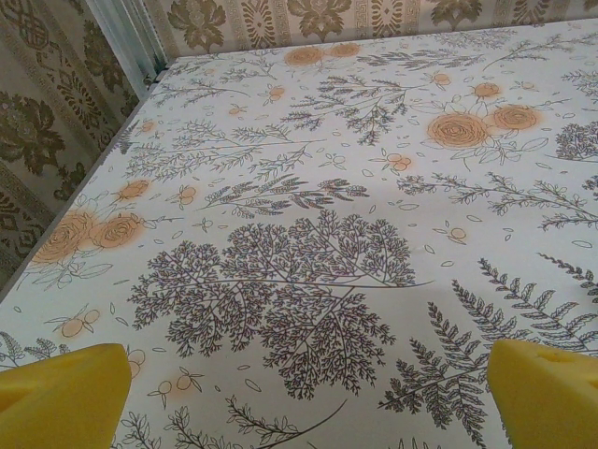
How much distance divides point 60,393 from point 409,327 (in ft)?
0.46

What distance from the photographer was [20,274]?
0.24 meters

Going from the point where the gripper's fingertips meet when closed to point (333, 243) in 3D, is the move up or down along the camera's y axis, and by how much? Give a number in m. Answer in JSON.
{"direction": "up", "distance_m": 0.024}

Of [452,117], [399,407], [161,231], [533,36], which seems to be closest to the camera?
[399,407]

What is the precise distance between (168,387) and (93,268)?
0.322 ft

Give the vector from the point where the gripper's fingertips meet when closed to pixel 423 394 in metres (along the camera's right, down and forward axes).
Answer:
(0.048, 0.035, 0.055)

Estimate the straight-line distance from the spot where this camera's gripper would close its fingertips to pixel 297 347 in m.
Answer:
0.08

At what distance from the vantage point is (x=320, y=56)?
0.36 meters

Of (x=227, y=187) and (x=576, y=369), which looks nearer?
(x=576, y=369)

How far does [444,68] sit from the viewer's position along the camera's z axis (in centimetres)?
30.8

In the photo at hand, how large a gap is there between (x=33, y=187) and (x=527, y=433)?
37.8 cm

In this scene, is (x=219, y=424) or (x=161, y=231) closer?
(x=219, y=424)

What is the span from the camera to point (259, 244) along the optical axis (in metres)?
0.21

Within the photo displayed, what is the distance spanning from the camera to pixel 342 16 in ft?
1.29

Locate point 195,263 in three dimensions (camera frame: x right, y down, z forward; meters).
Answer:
(-0.062, 0.022, 0.212)

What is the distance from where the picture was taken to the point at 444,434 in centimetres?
13.9

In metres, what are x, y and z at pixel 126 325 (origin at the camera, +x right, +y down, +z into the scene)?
(-0.093, 0.053, 0.192)

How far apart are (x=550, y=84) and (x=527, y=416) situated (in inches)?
10.99

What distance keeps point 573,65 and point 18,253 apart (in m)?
0.47

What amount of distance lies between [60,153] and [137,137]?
0.09m

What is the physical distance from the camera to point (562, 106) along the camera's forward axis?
25.4 centimetres

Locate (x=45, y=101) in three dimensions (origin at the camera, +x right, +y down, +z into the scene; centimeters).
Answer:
(-23.3, -11.2, 32.6)

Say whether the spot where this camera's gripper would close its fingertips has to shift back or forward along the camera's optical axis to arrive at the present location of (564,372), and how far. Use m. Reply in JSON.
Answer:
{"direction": "back", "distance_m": 0.022}

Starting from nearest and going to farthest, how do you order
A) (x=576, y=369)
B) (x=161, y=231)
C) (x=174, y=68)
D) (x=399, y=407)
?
(x=576, y=369), (x=399, y=407), (x=161, y=231), (x=174, y=68)

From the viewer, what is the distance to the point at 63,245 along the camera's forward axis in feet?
0.78

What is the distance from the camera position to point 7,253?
11.41 inches
